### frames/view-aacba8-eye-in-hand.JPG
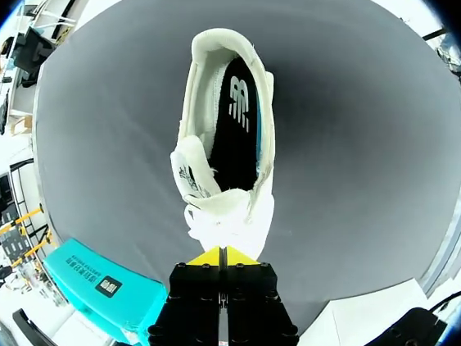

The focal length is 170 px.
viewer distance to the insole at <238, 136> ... 18.2 centimeters
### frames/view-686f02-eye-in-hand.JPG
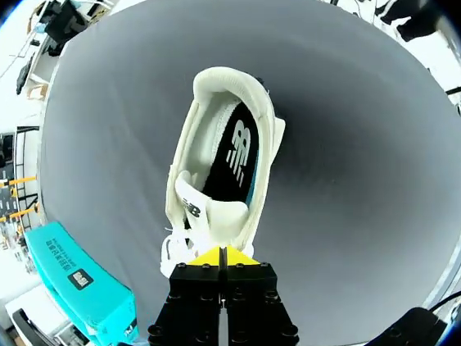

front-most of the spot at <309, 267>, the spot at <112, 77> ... the spot at <309, 267>
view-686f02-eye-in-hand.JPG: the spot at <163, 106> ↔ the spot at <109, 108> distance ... 13.0 centimeters
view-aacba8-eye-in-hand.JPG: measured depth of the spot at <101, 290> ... 24.1 centimeters
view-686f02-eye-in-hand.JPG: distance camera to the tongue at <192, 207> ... 11.5 centimeters
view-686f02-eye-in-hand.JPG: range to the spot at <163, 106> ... 22.5 centimeters
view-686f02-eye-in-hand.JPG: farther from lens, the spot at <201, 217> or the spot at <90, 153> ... the spot at <90, 153>
